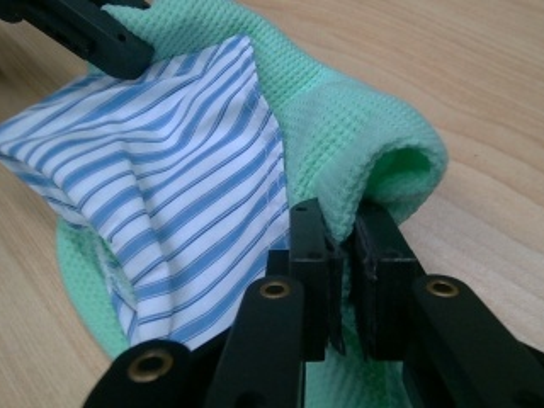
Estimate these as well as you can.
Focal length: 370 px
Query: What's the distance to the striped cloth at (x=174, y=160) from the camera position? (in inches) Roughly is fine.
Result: 6 inches
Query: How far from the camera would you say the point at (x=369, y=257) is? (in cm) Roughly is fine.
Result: 8 centimeters
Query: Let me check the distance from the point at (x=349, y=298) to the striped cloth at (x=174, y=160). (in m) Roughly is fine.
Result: 0.09 meters
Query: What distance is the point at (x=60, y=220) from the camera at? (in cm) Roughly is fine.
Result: 16 centimeters
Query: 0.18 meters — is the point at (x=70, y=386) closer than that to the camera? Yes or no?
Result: yes
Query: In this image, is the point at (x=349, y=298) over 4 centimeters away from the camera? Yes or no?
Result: yes
